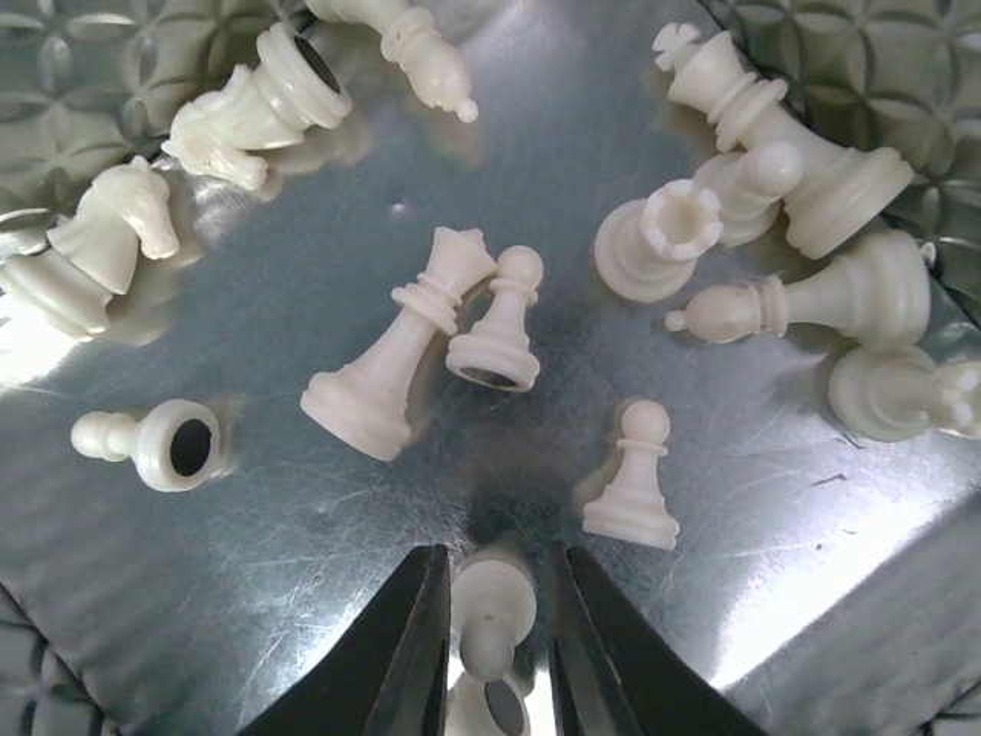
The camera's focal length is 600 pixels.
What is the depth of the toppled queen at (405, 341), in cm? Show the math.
Physical size ≈ 4.2 cm
Opposite edges: (340, 439), (479, 231)
Apparent size = √((479 − 340)² + (439 − 231)²) = 250 px
Depth = focal length × physical size / apparent size = 600 × 4.2 / 250 = 10.1 cm
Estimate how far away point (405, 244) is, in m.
0.111
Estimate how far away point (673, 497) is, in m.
0.108
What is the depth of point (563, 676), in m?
0.083
